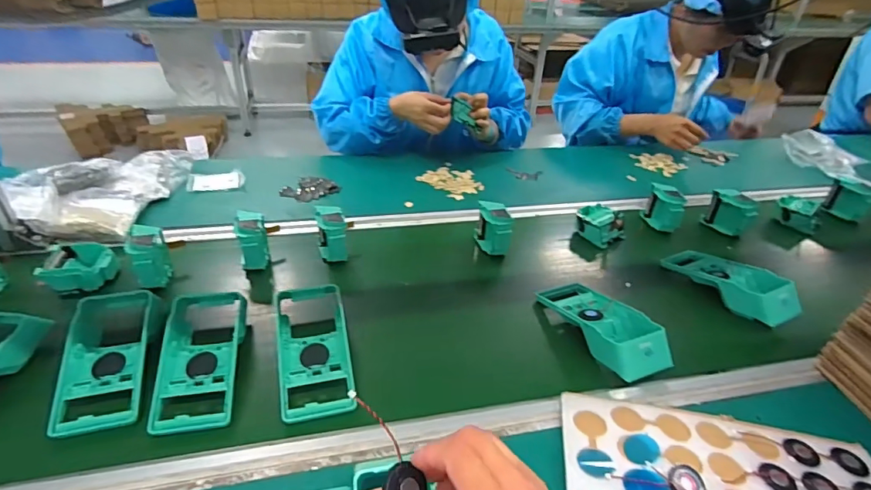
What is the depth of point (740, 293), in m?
0.697
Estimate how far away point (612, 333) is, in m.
0.609
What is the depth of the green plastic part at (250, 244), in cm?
72.6
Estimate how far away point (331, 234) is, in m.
0.726
